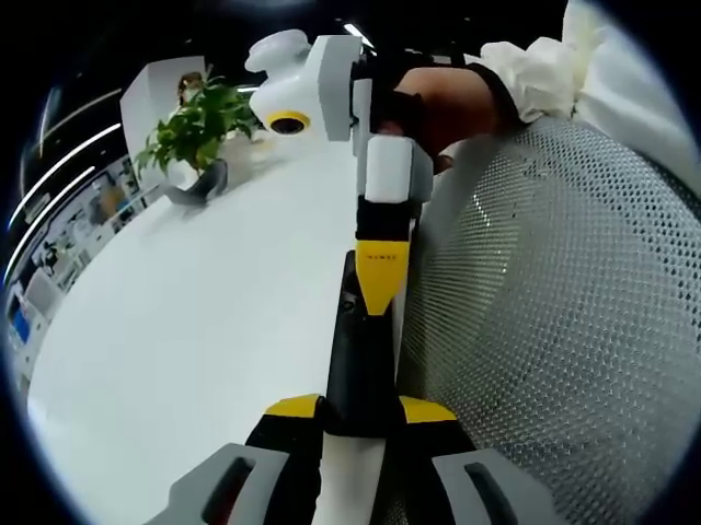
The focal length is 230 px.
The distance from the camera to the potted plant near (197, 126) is 34.6 centimeters.
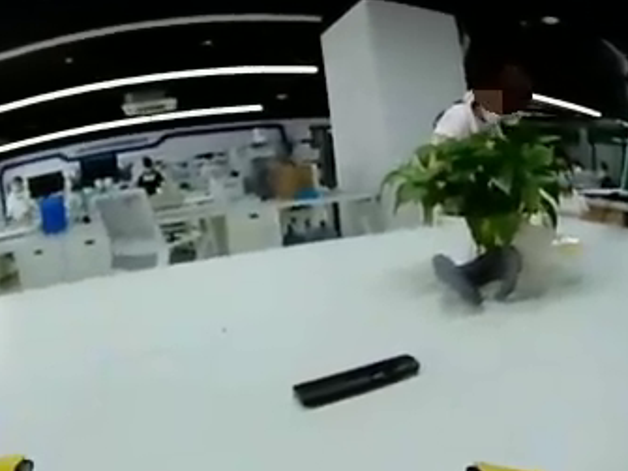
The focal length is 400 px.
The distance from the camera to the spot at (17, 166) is 444.1 centimeters.
